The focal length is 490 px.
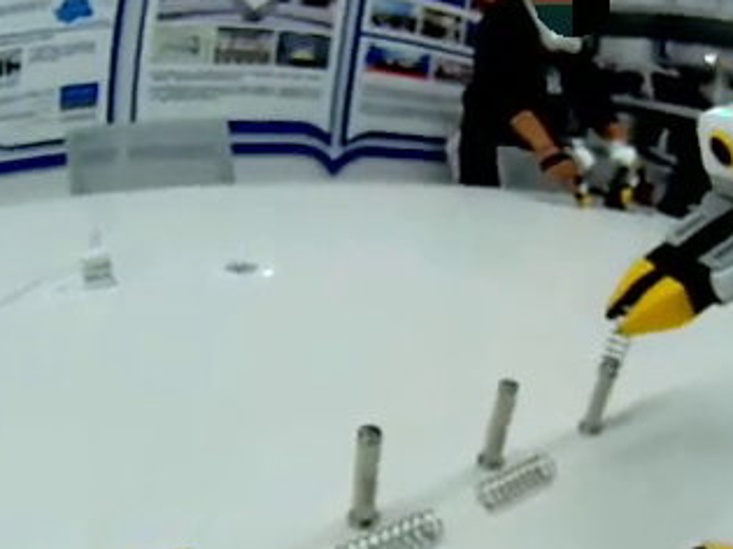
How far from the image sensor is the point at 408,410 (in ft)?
1.07

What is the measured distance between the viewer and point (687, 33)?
2.06 m

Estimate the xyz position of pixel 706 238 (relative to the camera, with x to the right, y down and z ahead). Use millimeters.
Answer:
(228, -30, 276)

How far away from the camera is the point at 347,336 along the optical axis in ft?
1.39

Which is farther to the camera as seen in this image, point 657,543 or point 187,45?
point 187,45

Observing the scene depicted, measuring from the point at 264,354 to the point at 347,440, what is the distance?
0.401ft

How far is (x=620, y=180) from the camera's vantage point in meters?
1.38

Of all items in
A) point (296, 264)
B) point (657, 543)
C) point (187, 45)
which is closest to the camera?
point (657, 543)

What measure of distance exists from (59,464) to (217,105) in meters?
2.06

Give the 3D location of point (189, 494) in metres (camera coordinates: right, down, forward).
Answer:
(-0.098, 0.114, 0.234)

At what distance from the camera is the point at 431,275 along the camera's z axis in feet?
1.97

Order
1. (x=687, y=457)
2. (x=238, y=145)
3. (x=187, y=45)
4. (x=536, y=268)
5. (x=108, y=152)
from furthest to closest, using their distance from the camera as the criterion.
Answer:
(x=238, y=145) → (x=187, y=45) → (x=108, y=152) → (x=536, y=268) → (x=687, y=457)

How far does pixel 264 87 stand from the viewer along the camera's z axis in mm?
2110

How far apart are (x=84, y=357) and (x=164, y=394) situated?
0.315 ft

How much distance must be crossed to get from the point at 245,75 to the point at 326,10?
0.49 metres

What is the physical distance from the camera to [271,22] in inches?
78.89

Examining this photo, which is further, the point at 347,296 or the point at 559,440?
the point at 347,296

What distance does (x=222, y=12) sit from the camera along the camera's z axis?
74.32 inches

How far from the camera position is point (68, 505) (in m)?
0.21

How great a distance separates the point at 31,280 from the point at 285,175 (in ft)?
6.21

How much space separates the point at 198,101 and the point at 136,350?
75.23 inches

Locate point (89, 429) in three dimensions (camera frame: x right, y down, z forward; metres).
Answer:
(-0.182, 0.092, 0.271)

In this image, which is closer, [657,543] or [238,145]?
[657,543]
